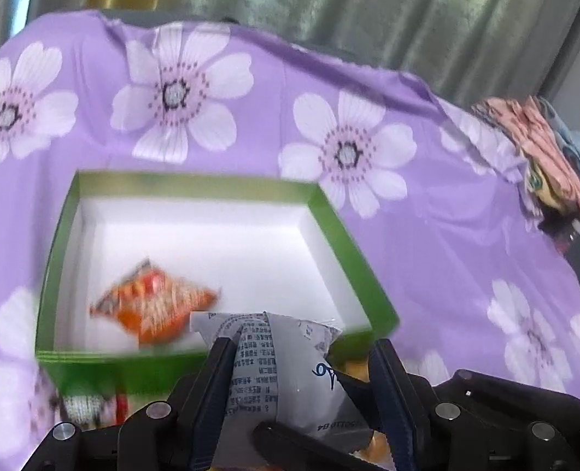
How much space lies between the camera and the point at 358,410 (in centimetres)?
11.2

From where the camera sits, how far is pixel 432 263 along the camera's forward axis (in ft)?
1.488

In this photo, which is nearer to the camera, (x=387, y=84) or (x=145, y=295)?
(x=145, y=295)

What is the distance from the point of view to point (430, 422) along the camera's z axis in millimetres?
70

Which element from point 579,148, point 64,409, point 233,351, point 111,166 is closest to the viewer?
point 233,351

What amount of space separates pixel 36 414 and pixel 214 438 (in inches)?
7.65

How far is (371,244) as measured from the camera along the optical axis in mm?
447

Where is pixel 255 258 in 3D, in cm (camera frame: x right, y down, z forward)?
(-3.8, 2.5, 36.4)

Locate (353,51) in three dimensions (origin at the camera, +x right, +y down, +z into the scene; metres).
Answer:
(0.185, -0.564, 0.904)

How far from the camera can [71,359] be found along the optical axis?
0.529 feet

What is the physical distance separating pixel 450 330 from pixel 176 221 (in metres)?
0.345

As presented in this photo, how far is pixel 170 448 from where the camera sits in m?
0.065

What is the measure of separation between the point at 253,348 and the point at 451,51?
1.165 metres

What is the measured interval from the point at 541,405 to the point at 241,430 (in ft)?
0.402

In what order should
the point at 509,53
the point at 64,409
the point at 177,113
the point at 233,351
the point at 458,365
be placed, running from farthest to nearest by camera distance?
the point at 509,53 → the point at 177,113 → the point at 458,365 → the point at 64,409 → the point at 233,351

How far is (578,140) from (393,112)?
553mm

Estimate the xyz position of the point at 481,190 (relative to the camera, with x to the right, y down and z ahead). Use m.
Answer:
(0.358, -0.089, 0.557)

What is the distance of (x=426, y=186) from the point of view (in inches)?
22.21

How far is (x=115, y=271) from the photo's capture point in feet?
0.955

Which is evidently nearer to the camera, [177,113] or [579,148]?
[177,113]

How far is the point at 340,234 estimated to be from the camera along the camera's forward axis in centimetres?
33.8

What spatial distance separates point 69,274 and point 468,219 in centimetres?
61.3

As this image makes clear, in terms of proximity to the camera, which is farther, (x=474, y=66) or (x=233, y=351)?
(x=474, y=66)
